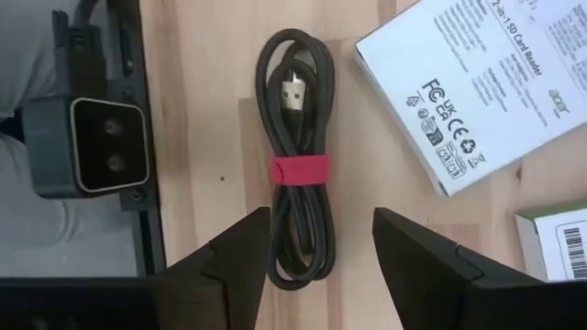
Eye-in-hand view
Am I, at my fingertips, closer than 20 centimetres to the box at (473, 63)? Return a boolean.
Answer: true
